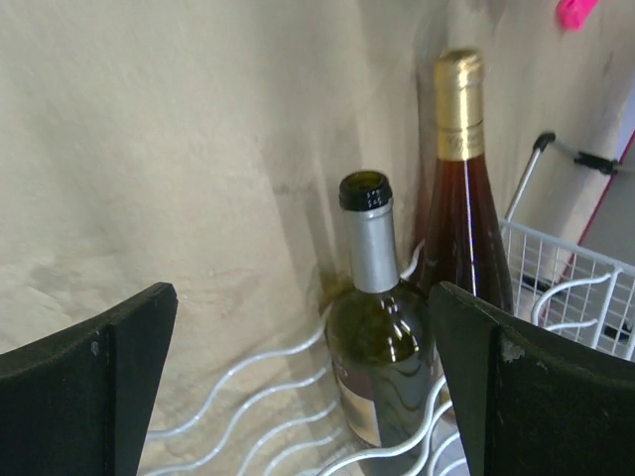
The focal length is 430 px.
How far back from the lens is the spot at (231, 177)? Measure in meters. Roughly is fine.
0.23 m
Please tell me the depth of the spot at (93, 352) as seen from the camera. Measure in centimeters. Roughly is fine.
9 cm
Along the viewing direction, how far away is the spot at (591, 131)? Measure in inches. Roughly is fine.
19 in
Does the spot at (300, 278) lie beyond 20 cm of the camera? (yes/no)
yes
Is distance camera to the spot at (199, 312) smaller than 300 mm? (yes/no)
yes
